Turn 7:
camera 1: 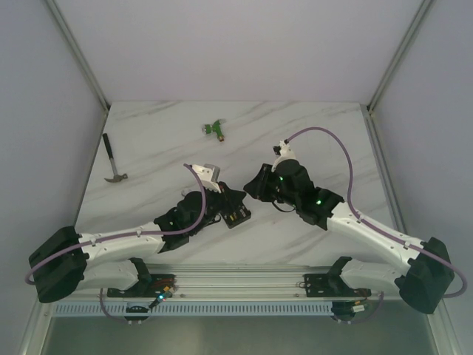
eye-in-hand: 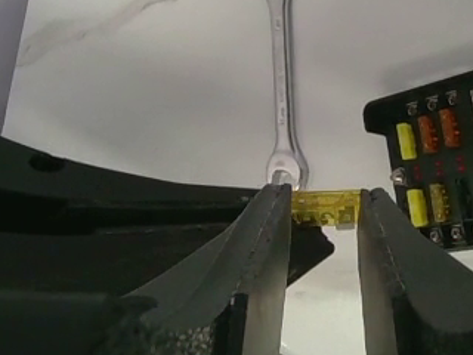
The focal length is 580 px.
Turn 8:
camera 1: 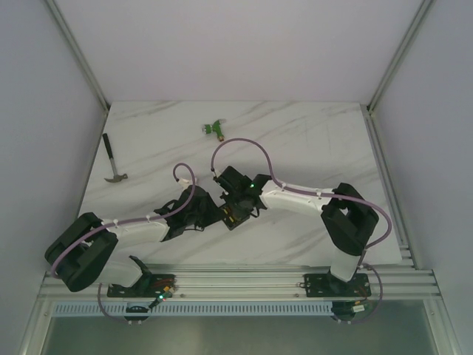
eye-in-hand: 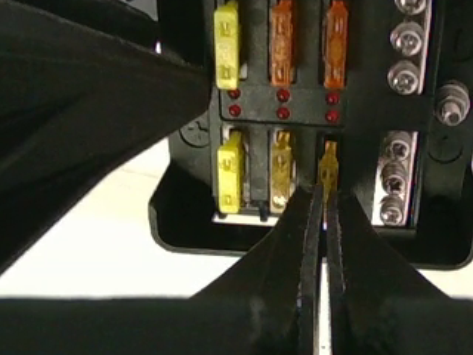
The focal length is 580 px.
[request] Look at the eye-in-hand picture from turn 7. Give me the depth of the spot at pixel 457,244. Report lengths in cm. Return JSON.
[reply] {"estimate_cm": 28.1}
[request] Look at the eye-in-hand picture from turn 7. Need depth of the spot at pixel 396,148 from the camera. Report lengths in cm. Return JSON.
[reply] {"estimate_cm": 30.3}
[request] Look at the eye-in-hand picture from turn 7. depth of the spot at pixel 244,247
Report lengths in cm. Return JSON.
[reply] {"estimate_cm": 10.1}
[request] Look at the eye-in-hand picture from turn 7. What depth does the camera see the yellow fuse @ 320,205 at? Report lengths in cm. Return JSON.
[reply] {"estimate_cm": 14.6}
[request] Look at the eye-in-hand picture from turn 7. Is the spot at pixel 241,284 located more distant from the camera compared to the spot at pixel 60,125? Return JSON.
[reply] {"estimate": false}
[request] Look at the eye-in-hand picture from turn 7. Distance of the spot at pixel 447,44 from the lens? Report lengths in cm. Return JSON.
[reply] {"estimate_cm": 30.6}
